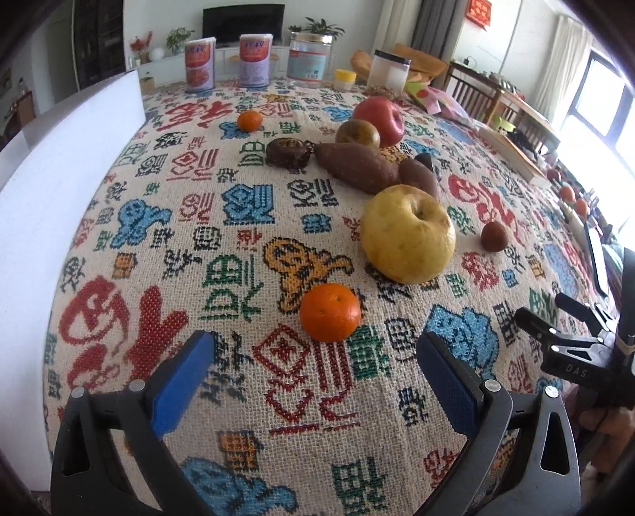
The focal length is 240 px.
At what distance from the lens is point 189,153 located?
0.229 metres

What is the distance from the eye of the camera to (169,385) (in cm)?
6.5

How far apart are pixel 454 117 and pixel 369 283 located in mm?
550

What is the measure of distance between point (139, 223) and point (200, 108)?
26.6 cm

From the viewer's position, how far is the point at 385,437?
0.342 feet

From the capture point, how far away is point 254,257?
163mm

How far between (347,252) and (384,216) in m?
0.044

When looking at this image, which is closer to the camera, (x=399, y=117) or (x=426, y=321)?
(x=426, y=321)

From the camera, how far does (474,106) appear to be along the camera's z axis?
4.734ft

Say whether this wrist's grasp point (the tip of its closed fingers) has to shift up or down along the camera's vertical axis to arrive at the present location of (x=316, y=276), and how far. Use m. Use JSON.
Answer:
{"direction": "up", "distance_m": 0.026}

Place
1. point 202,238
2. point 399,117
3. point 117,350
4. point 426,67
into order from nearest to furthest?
point 117,350 → point 202,238 → point 399,117 → point 426,67

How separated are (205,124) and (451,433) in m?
0.414

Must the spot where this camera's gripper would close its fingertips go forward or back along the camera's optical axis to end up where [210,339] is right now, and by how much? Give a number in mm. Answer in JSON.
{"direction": "back", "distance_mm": 24}

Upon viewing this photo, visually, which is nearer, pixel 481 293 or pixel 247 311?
pixel 247 311

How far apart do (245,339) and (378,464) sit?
10.5 centimetres

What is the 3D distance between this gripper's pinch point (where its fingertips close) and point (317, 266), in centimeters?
4.8

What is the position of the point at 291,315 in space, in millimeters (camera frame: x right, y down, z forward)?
(-14, 31, 143)

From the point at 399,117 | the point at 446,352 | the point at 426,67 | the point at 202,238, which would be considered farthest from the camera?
the point at 426,67

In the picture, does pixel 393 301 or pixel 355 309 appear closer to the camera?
pixel 355 309

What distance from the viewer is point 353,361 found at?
130mm

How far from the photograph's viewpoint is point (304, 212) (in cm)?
19.3

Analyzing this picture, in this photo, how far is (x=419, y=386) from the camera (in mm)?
124

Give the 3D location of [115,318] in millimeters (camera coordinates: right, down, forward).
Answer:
(-131, 37, 120)

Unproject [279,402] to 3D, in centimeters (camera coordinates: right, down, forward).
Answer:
(-1.8, 7.3, 11.3)

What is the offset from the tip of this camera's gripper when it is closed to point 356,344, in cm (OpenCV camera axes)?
(2.5, 1.3, 0.6)

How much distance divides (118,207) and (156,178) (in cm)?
5.0

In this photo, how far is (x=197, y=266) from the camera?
152 millimetres
